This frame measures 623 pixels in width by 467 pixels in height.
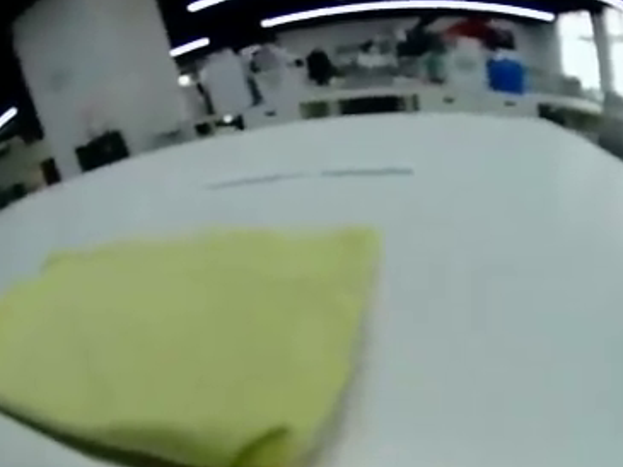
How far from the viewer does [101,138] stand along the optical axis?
2.301 m

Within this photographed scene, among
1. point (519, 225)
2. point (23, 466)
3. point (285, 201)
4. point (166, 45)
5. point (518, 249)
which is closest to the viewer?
point (23, 466)

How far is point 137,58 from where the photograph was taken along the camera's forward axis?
8.515 ft

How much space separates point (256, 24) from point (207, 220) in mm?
6305

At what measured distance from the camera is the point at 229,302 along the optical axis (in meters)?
0.196

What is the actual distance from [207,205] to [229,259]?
0.199m

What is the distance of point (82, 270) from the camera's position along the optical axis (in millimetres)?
288

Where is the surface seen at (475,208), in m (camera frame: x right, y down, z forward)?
(0.153, -0.029, 0.311)

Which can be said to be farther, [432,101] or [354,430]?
[432,101]

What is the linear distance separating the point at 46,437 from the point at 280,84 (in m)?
2.495

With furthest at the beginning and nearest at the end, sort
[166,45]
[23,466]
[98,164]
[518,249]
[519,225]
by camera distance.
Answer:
[166,45] → [98,164] → [519,225] → [518,249] → [23,466]

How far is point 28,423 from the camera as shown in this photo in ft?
0.425

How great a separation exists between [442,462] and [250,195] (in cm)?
37.5

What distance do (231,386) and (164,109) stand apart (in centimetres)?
278.8

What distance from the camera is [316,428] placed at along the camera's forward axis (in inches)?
4.51

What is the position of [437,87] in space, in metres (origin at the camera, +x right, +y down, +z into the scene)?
(0.834, -0.957, 2.084)

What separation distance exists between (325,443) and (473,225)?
224mm

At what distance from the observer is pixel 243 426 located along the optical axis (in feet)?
0.369

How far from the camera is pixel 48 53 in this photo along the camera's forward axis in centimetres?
219.5

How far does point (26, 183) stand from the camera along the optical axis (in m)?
4.155

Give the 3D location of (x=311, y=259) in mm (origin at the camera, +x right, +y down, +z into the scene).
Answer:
(0, 17, 233)

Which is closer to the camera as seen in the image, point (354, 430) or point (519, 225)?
point (354, 430)

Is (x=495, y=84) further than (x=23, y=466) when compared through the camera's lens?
Yes
